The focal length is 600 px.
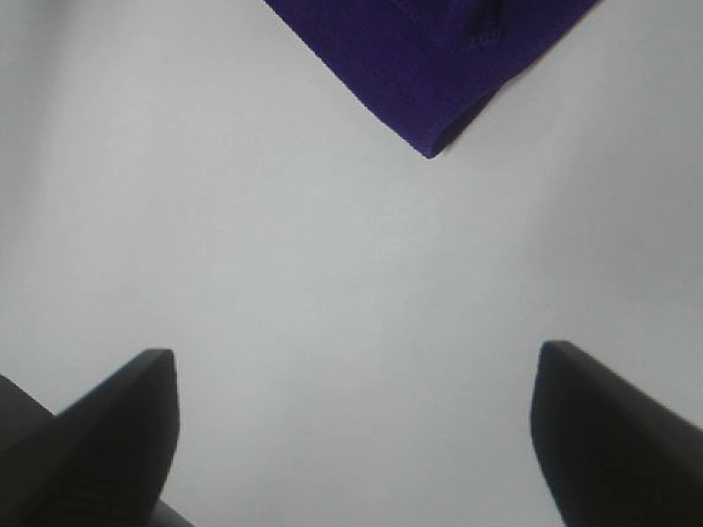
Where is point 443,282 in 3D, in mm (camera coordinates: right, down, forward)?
(45, 10, 301)

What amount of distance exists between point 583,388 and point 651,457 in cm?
1.9

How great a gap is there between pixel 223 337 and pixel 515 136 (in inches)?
8.06

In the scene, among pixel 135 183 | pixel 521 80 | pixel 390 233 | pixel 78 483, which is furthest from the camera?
pixel 135 183

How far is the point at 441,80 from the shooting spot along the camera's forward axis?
0.250 meters

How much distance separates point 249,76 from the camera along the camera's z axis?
31.3 cm

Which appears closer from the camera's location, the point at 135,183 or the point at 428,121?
the point at 428,121

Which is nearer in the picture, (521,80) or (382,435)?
(521,80)

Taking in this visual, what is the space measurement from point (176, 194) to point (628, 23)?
24.7cm

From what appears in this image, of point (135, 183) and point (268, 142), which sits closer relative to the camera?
point (268, 142)

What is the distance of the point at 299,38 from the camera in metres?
0.286

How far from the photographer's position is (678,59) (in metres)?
0.237

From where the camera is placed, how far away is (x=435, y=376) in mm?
315

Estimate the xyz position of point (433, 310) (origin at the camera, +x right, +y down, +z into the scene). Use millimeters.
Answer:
(41, 24, 307)

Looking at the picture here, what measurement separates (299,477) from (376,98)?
227mm

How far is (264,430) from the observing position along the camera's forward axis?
1.214 ft

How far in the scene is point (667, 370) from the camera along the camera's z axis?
10.62 inches

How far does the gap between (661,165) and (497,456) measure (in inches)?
6.32

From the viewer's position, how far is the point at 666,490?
0.077 meters

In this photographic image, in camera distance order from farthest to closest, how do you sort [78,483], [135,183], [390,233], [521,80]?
1. [135,183]
2. [390,233]
3. [521,80]
4. [78,483]

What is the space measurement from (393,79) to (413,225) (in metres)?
0.073

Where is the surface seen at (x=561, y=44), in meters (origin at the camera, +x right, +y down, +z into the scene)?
(0.088, -0.092, 0.252)

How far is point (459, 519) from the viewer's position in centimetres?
33.1
